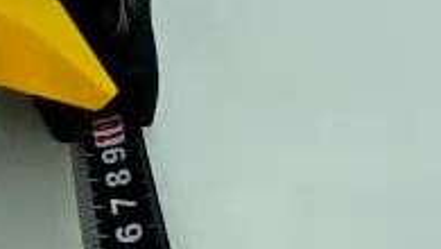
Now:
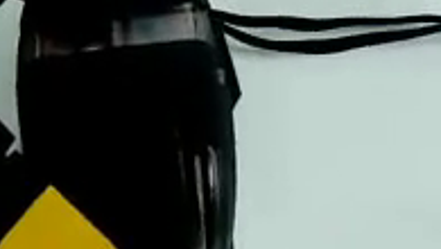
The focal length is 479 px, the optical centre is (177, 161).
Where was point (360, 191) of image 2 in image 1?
[271, 33]
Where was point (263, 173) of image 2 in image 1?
[191, 24]
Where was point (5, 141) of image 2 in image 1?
out of view
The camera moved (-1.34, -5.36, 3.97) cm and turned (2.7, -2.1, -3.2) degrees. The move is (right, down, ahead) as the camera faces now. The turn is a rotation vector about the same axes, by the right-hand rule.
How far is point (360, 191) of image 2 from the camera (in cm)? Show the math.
In image 1: (271, 33)
Lens distortion: too large to triangulate
Depth by eye ~ 15.9 cm
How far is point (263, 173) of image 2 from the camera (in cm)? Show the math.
In image 1: (191, 24)
Lens distortion: too large to triangulate
Depth by eye ~ 16.5 cm
